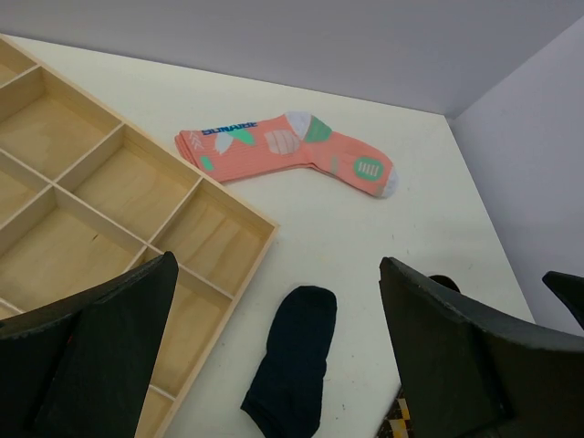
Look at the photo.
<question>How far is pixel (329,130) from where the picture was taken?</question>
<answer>around 0.602 meters</answer>
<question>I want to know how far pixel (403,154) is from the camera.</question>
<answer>around 0.703 meters</answer>
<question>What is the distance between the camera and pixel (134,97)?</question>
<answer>around 0.490 meters</answer>
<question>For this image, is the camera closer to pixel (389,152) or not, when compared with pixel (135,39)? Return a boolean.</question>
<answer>false</answer>
